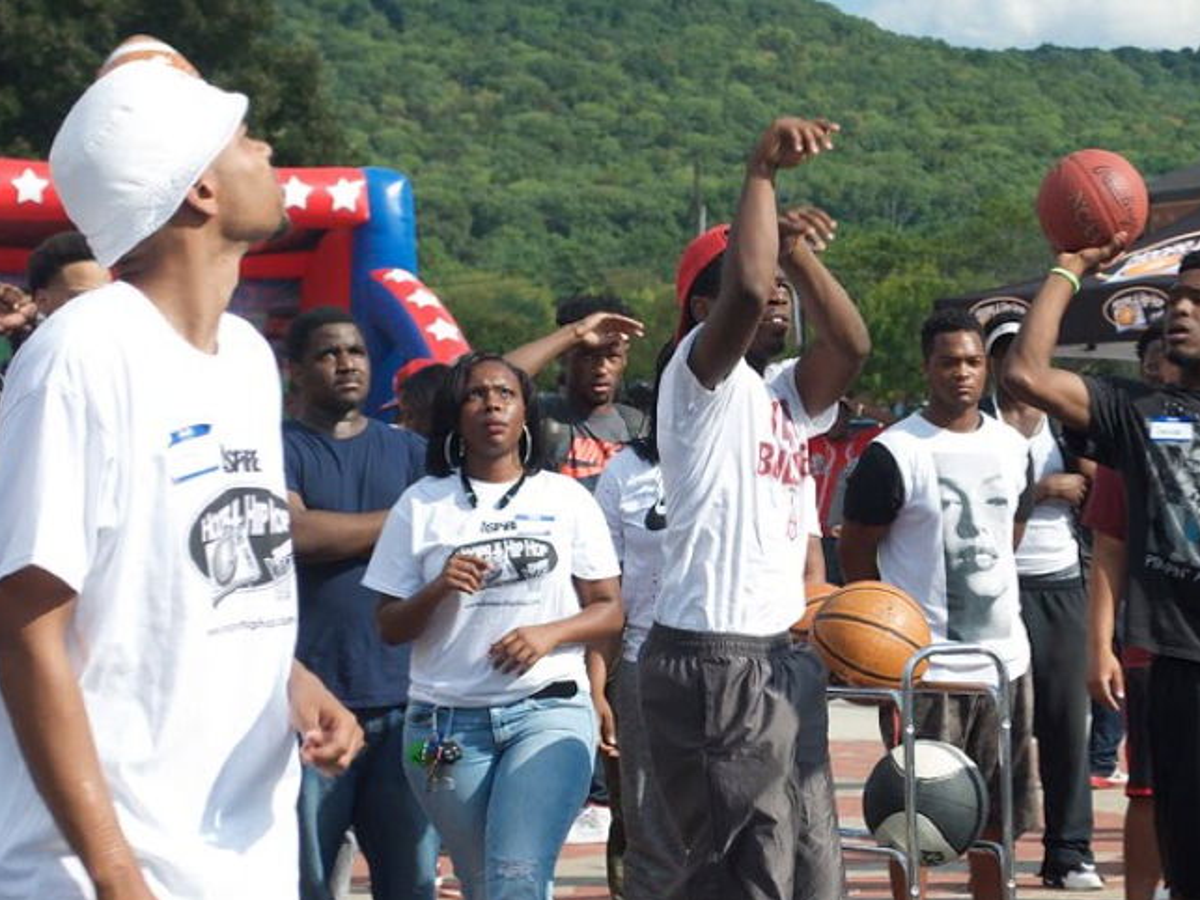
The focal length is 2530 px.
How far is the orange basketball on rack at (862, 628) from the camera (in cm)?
690.2
